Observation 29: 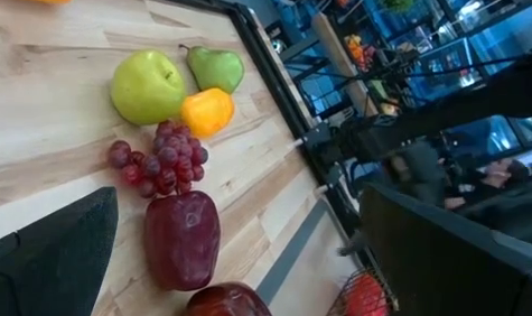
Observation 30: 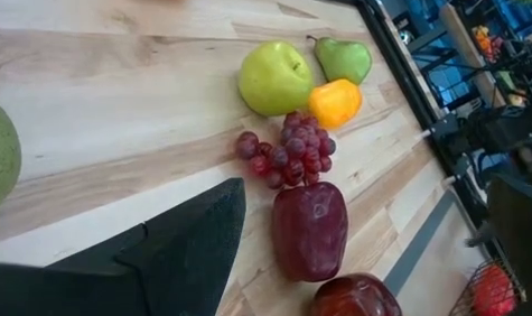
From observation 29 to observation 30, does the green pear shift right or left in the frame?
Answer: Right
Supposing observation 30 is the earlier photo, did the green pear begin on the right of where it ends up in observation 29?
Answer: Yes
